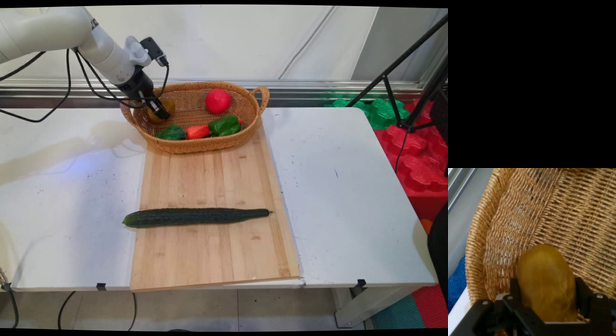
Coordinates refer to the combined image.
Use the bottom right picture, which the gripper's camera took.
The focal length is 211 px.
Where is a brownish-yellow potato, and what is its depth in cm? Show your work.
Position in the image: (547, 281)
Endpoints: (520, 288), (574, 280)
Size in the image = √((574 − 520)² + (288 − 280)²) = 55 px
True size ≈ 4.3 cm
Distance = focal length × true size ÷ size in the image = 211 × 4.3 ÷ 55 = 16.5 cm
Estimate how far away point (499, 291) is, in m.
0.220
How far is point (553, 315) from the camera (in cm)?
15.2
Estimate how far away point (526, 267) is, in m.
0.171
